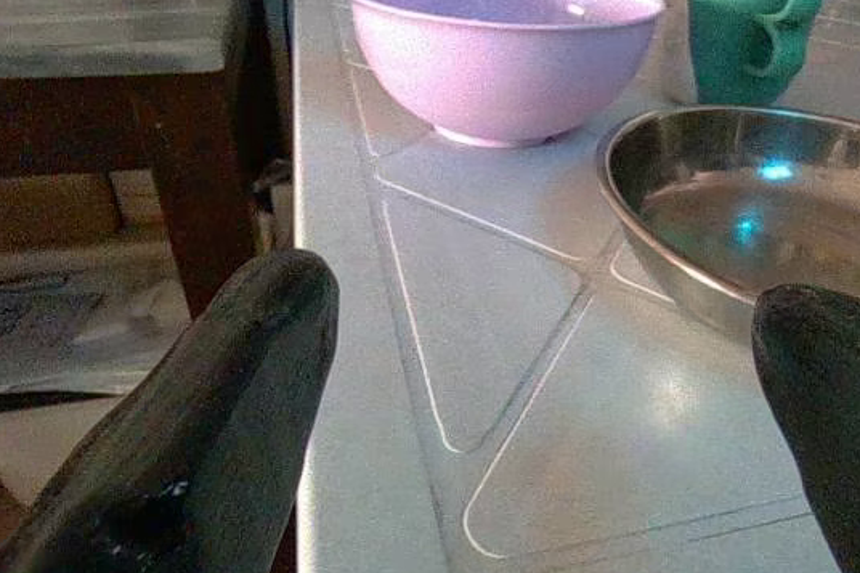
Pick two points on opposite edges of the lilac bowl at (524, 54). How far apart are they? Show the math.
Real size ≈ 11.7 cm
Edge pixels: (365, 54), (642, 54)
Size in pixels = 642 − 365 = 277 px
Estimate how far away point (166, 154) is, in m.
0.443
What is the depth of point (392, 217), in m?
0.244
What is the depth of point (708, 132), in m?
0.269
